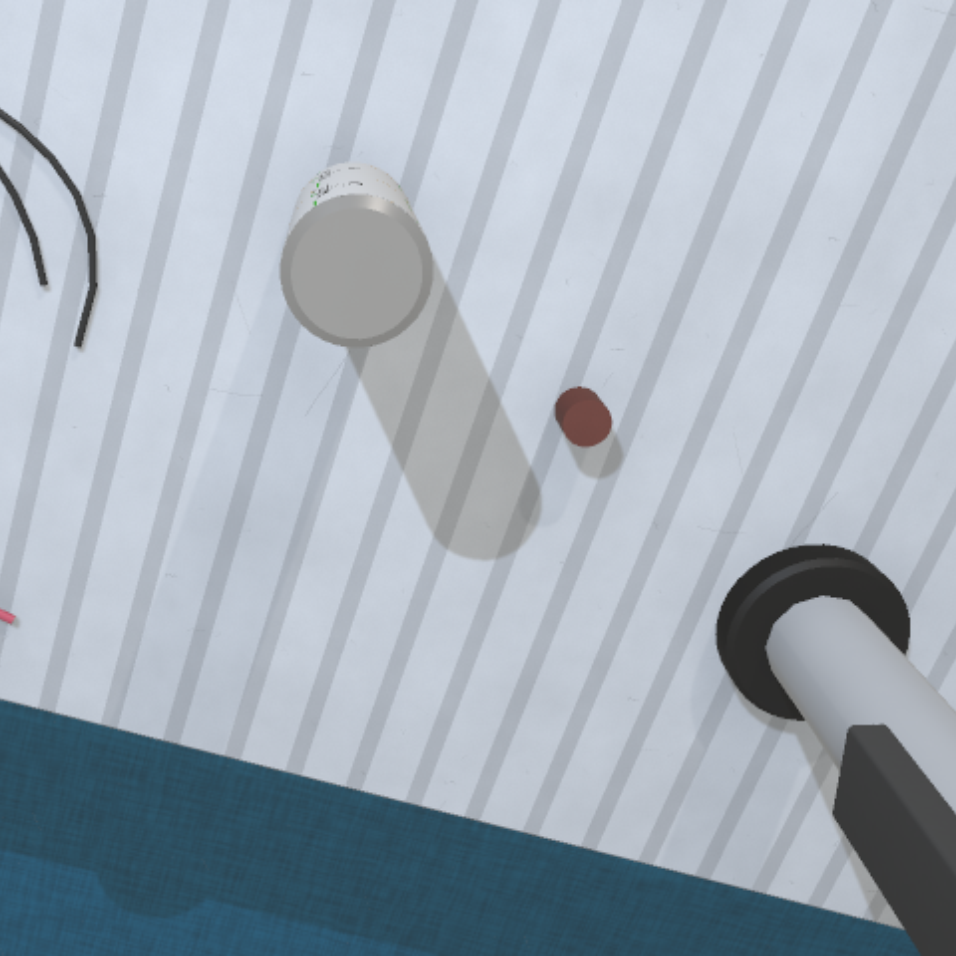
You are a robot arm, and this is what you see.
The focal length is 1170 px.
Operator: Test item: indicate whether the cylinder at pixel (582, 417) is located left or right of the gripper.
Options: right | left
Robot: right
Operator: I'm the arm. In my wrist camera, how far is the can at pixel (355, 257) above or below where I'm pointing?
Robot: Up: 0.3 centimetres
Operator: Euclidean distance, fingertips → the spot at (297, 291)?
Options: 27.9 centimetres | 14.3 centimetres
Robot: 27.9 centimetres
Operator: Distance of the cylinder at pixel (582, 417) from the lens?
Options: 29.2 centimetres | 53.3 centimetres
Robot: 53.3 centimetres
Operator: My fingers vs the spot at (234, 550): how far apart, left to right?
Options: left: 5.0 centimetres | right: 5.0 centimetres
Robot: left: 5.0 centimetres
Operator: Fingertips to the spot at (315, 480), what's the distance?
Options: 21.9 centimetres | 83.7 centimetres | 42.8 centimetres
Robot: 42.8 centimetres
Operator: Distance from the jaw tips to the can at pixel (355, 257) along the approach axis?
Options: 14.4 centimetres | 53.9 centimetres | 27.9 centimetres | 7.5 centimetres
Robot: 27.9 centimetres
